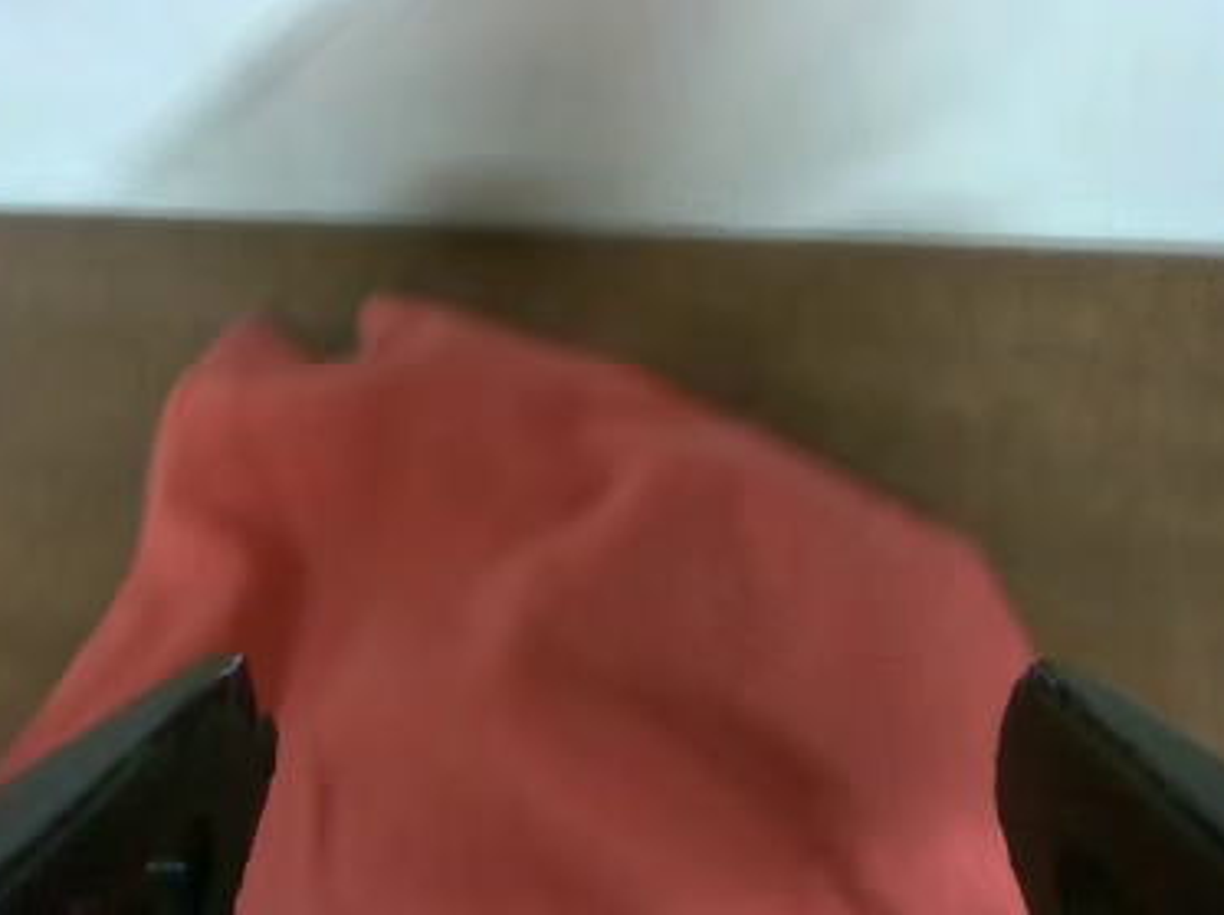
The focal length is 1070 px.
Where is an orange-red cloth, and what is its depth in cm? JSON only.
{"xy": [634, 657], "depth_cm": 18.1}
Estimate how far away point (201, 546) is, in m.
0.205
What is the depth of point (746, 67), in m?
0.195
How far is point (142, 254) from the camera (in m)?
0.279
